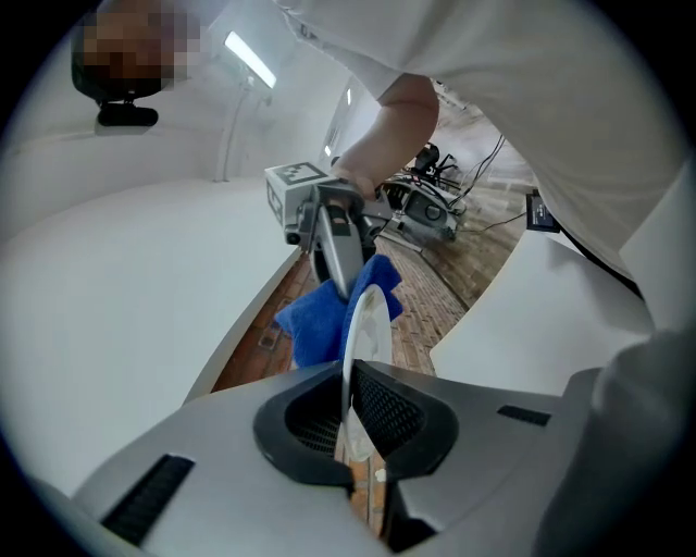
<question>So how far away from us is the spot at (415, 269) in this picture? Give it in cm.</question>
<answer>157.1cm</answer>
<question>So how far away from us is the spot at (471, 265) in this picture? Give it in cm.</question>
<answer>140.4cm</answer>
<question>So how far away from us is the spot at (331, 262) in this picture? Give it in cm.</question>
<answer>14.5cm</answer>
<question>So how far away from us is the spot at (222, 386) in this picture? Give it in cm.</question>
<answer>29.6cm</answer>
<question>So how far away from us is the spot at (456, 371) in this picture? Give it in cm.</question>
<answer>47.5cm</answer>
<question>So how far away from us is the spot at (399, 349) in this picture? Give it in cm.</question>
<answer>61.3cm</answer>
